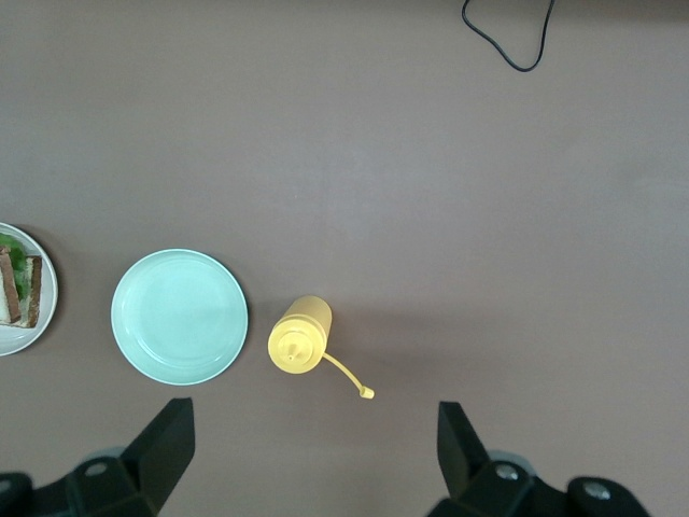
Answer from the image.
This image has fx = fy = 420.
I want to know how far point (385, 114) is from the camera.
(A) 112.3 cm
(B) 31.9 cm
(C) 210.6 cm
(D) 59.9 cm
(D) 59.9 cm
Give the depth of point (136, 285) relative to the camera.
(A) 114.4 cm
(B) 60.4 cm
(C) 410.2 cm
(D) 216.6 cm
(B) 60.4 cm
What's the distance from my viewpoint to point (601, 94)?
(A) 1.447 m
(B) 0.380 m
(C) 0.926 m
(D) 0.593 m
(D) 0.593 m
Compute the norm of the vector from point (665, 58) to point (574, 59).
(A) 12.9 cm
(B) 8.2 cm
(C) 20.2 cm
(A) 12.9 cm
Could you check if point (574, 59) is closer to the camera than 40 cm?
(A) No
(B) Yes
(A) No
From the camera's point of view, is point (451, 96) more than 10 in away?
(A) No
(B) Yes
(B) Yes
